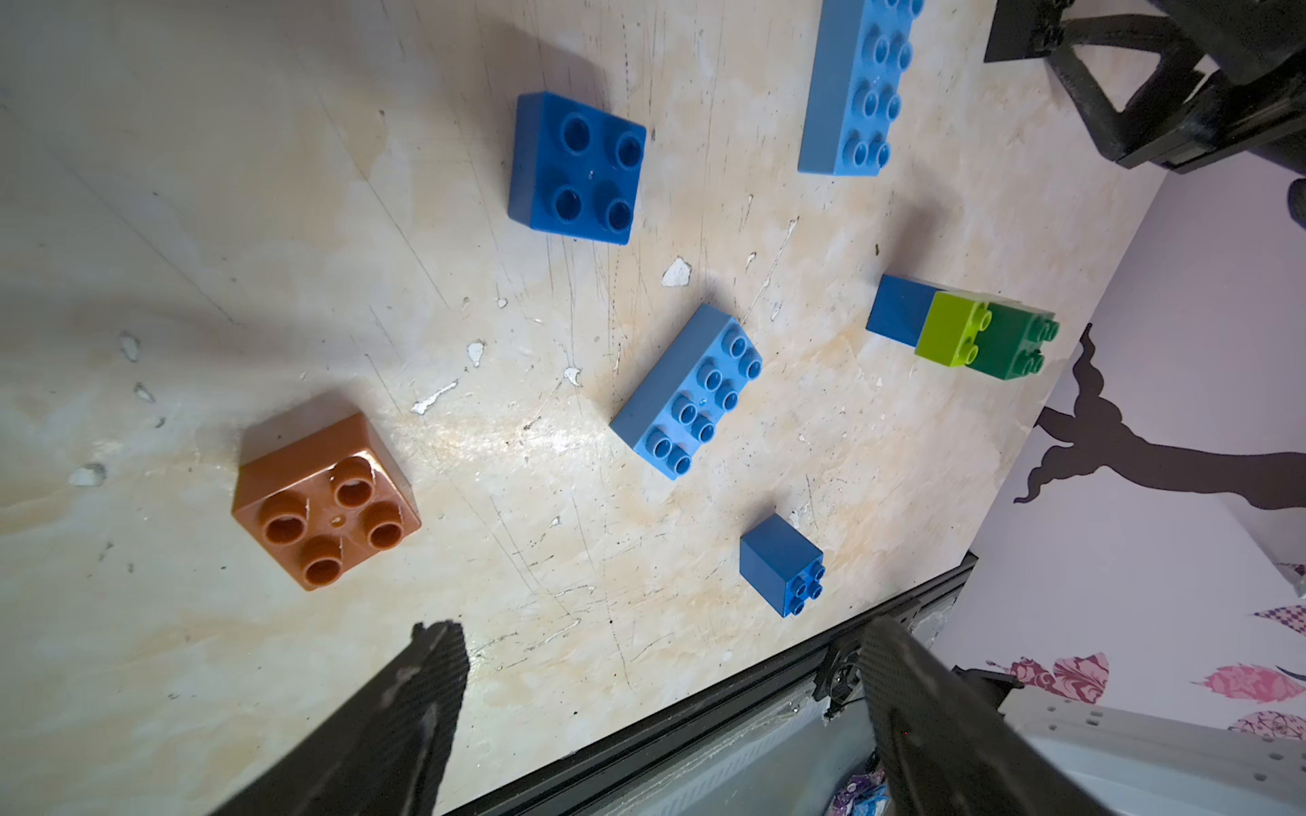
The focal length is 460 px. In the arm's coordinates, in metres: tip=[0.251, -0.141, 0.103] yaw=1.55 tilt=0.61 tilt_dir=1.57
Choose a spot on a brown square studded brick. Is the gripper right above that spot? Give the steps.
Brown square studded brick: pixel (325, 502)
Spot straight below the gripper: (509, 442)
Offset right in the image ~ -0.053 m
Offset up in the image ~ 0.013 m, after correcting for the viewing angle (in raw pixels, the point is below the landing spot)
Image right, in the arm's axes = (cos(yaw), sin(yaw)) = (cos(1.55), sin(1.55)) = (0.021, 1.000)
Image up, in the arm's axes = (-sin(yaw), cos(yaw)) = (-1.000, 0.021)
Move = offset right * image right + offset up * image up = -0.053 * (0.021, 1.000) + 0.013 * (-1.000, 0.021) = (-0.014, -0.053) m
New position = tip + move = (0.251, -0.141) + (-0.014, -0.053) = (0.237, -0.194) m
Distance to move = sqrt((-0.014)**2 + (-0.053)**2) = 0.055 m
Lined up (within 0.02 m)? 0.055 >= 0.02, so no
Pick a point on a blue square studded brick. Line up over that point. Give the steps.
Blue square studded brick: pixel (575, 168)
Spot straight below the gripper: (509, 442)
Offset right in the image ~ 0.023 m
Offset up in the image ~ 0.085 m
Image right, in the arm's axes = (cos(yaw), sin(yaw)) = (cos(1.55), sin(1.55)) = (0.021, 1.000)
Image up, in the arm's axes = (-sin(yaw), cos(yaw)) = (-1.000, 0.021)
Move = offset right * image right + offset up * image up = 0.023 * (0.021, 1.000) + 0.085 * (-1.000, 0.021) = (-0.085, 0.025) m
New position = tip + move = (0.251, -0.141) + (-0.085, 0.025) = (0.166, -0.116) m
Distance to move = sqrt((-0.085)**2 + 0.025**2) = 0.089 m
Lined up to begin with (within 0.02 m)? 0.089 >= 0.02, so no
